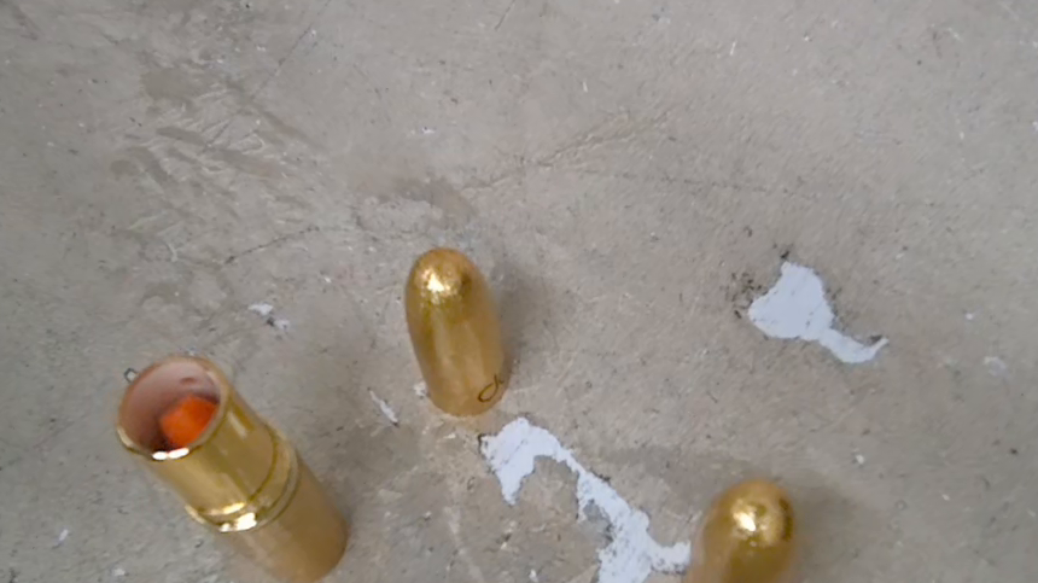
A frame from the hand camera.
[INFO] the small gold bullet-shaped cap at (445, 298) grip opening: 1.8 cm
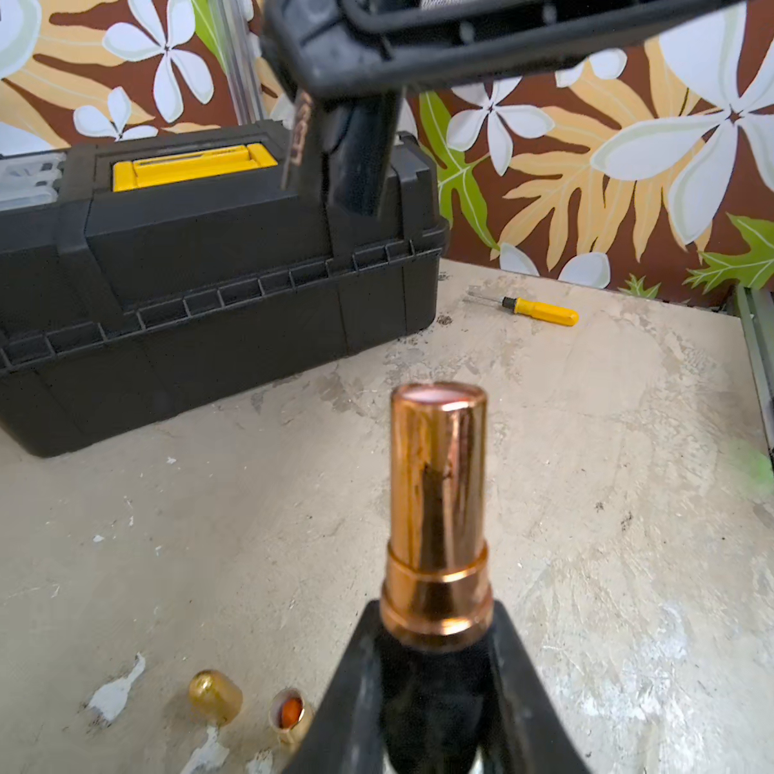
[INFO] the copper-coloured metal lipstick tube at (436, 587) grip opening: 1.5 cm
